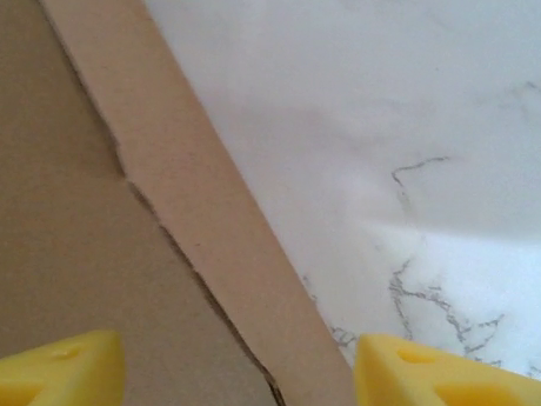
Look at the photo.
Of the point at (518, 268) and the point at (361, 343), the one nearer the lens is the point at (361, 343).
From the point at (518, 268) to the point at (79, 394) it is 4.2 inches.
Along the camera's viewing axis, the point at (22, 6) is 4.5 inches out.
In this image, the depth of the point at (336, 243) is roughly 4.9 inches.
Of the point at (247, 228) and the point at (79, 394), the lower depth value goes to the point at (79, 394).
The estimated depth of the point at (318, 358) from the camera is 5.3 inches.
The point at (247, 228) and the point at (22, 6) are 3.3 inches apart.
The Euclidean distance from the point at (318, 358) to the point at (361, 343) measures 1.8 inches.
